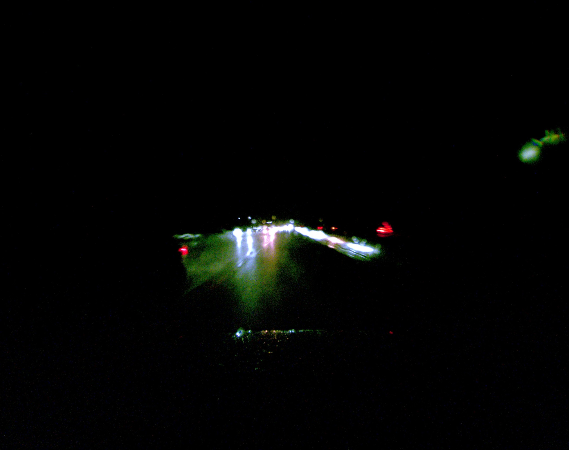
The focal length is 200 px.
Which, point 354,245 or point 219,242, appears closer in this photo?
point 354,245

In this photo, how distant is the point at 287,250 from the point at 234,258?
3788 millimetres

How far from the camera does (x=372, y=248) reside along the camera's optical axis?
721 centimetres

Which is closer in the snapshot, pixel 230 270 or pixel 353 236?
pixel 230 270

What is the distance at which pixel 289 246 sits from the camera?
52.1 feet

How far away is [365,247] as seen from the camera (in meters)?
7.87

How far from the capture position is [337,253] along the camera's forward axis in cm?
1160

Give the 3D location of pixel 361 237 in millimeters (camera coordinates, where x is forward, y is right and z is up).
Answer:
(14386, 5448, -769)

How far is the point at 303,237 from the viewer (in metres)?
26.5

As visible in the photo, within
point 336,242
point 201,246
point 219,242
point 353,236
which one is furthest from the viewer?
point 219,242

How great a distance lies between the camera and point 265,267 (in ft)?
26.7

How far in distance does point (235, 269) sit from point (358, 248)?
17.1ft

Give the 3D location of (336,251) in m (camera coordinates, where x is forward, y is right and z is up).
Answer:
(11.89, 3.01, -1.45)

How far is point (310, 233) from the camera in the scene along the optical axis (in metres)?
26.1

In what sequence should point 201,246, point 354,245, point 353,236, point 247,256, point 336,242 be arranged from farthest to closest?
point 201,246, point 353,236, point 336,242, point 247,256, point 354,245

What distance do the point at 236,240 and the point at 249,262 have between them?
1686 cm

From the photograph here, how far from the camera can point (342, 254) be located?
1068 cm

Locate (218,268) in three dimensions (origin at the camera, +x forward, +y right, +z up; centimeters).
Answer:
(811, -274, -166)

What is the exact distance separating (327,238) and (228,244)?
9907mm

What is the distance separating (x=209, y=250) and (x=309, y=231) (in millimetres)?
15072

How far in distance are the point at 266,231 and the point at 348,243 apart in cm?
2770

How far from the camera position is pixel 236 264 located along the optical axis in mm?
8970

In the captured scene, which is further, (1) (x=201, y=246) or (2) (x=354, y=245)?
(1) (x=201, y=246)
